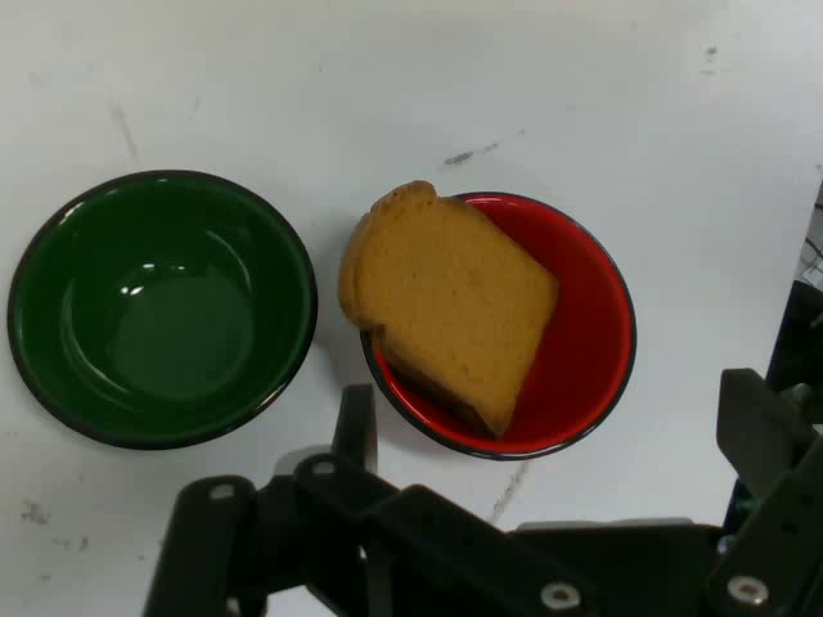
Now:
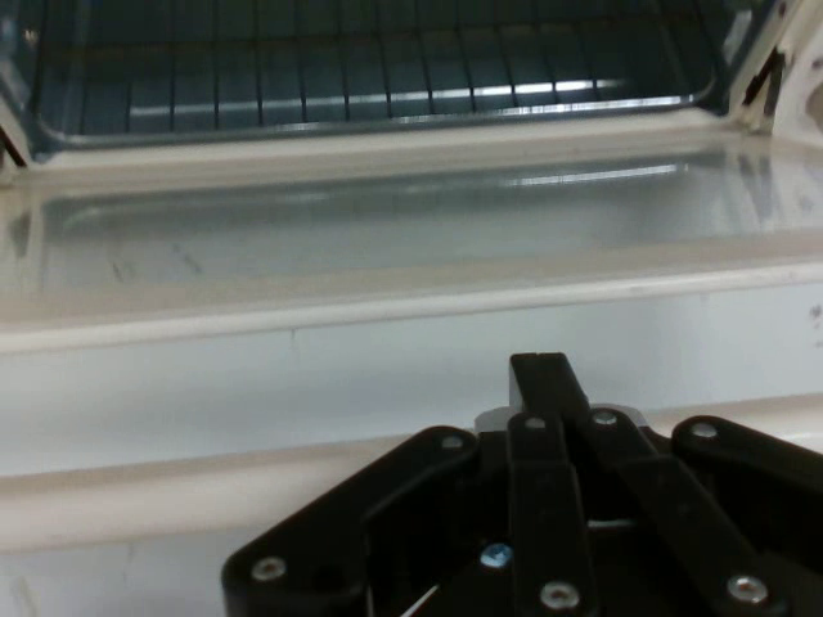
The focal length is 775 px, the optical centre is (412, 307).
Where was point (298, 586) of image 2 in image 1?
on the gripper
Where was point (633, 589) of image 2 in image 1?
on the gripper
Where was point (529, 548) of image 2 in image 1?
on the gripper
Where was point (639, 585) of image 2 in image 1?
on the gripper
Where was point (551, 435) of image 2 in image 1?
on the gripper
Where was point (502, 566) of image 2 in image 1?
on the gripper
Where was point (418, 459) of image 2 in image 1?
on the gripper
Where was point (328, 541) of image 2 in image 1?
on the gripper
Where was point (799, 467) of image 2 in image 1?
on the gripper
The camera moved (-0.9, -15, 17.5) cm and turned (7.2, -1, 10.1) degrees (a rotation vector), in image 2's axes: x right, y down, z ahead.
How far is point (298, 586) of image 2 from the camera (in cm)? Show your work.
Match in image 1: it moves with the camera, so can't triangulate
Estimated depth ≈ 10.5 cm
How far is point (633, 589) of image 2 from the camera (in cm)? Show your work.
Match in image 1: it moves with the camera, so can't triangulate
Estimated depth ≈ 10.8 cm
